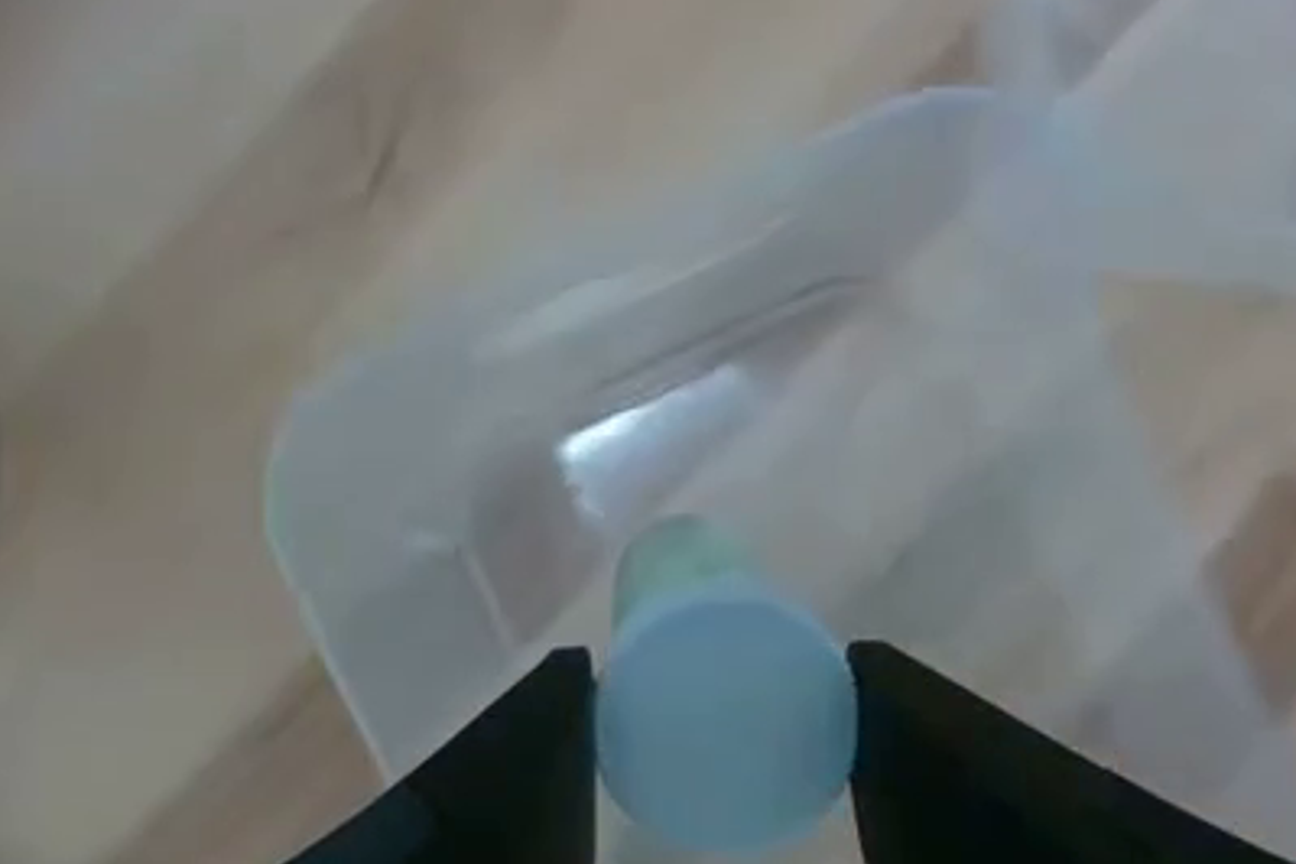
The pale round cap is approximately 0.023 m in width.
